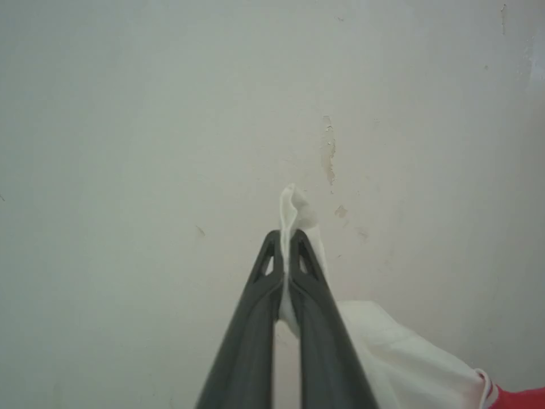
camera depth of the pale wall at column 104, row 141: 0.299 metres
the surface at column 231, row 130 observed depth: 0.327 metres
